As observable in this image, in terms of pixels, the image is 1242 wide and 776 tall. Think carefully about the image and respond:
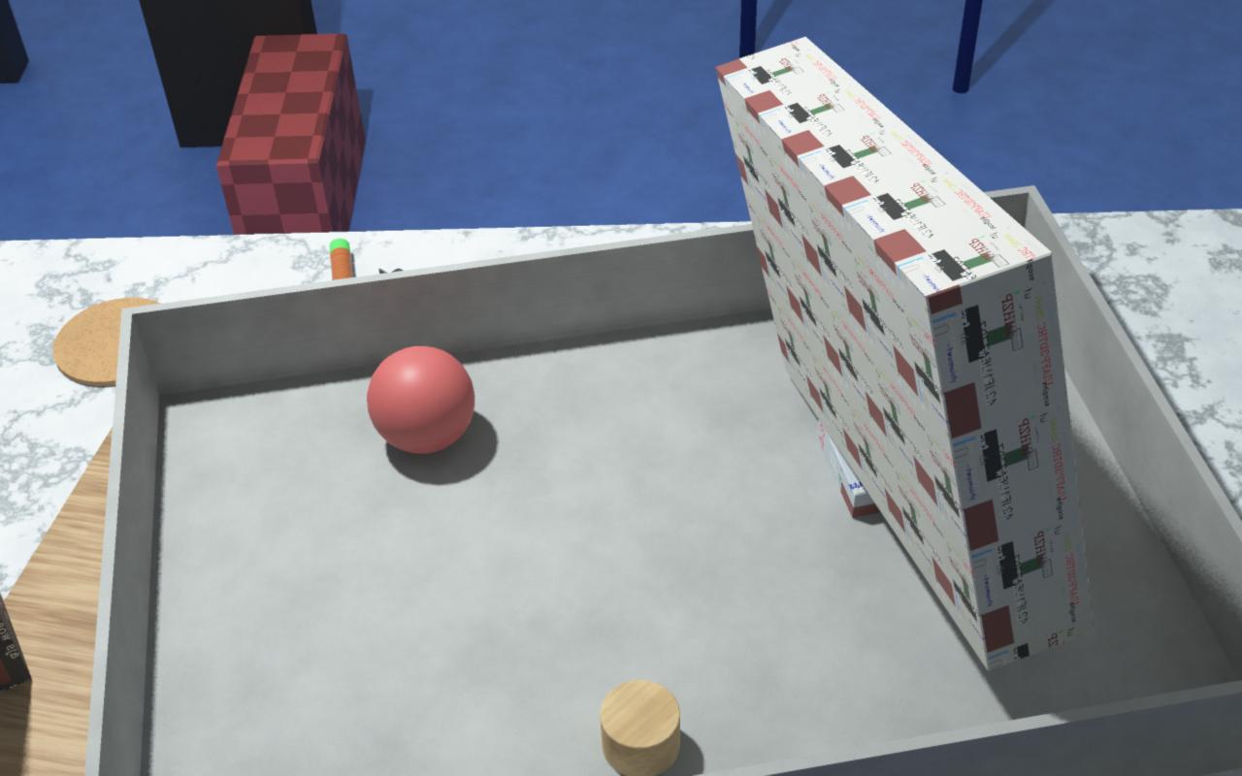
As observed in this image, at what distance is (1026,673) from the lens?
835 mm

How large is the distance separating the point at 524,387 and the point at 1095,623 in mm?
384

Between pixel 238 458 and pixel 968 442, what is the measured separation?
1.619 ft

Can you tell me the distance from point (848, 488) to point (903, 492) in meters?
0.128

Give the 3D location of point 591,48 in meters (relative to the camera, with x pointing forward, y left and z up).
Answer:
(2.777, 0.054, 0.617)

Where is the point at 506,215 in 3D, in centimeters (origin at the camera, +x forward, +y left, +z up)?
(243.5, 18.3, 27.4)

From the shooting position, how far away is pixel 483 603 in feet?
2.882

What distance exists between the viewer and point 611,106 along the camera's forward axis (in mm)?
2644

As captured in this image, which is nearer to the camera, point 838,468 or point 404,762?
point 404,762

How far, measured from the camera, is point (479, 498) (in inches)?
36.85

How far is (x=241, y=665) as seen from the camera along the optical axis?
85.2 cm

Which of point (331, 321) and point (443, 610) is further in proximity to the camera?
point (331, 321)

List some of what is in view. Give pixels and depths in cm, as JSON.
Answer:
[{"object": "ball", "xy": [420, 400], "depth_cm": 91.8}, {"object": "cylinder", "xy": [640, 728], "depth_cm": 78.3}]

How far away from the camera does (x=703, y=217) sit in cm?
241.8

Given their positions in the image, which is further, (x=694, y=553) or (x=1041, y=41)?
(x=1041, y=41)

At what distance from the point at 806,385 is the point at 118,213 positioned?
70.87 inches

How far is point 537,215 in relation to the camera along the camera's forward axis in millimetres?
2433

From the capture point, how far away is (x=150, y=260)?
111.3cm
